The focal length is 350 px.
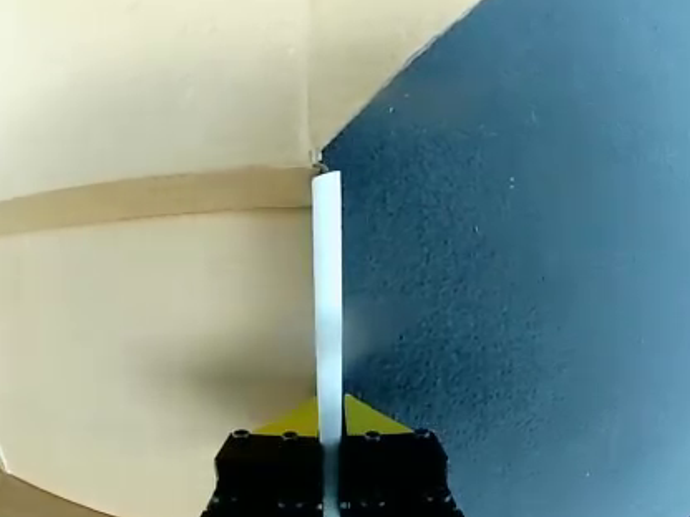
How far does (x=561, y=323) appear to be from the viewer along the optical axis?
111 millimetres

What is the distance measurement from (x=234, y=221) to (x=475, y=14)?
0.402 feet

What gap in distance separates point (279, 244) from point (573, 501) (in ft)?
0.607

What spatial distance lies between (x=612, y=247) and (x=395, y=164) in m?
0.097

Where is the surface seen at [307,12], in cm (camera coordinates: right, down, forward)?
(-1.3, -9.0, 10.4)

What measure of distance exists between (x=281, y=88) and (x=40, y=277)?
0.116m

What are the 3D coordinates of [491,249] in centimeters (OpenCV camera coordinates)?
(4.9, -0.3, 10.9)

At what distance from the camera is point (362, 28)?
105mm

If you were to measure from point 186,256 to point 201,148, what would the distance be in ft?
0.116

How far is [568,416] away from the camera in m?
0.113

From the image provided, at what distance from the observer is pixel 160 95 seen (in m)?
0.101

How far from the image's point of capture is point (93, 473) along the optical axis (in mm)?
102

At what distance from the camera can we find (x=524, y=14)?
0.109 m

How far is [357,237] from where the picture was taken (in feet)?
0.351

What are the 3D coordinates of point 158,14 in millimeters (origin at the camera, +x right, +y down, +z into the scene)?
(-74, -101, 101)

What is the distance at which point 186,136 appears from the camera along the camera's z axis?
102mm

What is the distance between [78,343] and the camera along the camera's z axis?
9.9cm

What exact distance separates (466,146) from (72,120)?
0.148 metres
